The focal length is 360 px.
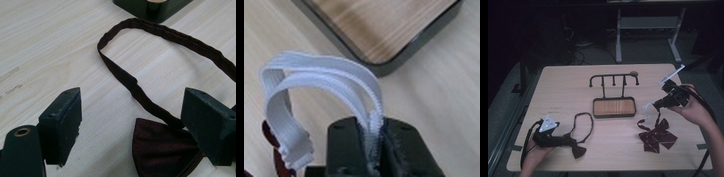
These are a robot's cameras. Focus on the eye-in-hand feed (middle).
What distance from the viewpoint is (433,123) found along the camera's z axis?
0.847 ft

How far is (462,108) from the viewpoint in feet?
0.854

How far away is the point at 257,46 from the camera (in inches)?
11.12

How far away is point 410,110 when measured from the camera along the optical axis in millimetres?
262

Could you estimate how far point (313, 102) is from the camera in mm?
267

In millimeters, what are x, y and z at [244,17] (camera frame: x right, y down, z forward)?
(-96, -58, 290)

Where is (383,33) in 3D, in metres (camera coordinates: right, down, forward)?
(0.016, -0.040, 0.270)

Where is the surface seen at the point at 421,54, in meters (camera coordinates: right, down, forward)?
(0.044, -0.024, 0.273)

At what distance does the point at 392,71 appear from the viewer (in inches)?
10.42

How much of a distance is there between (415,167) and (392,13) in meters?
0.209

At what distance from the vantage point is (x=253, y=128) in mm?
264

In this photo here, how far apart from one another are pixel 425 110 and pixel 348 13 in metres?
0.093

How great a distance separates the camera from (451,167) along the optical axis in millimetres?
249

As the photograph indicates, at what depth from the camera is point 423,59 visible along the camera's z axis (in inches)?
10.71

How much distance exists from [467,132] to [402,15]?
97 millimetres
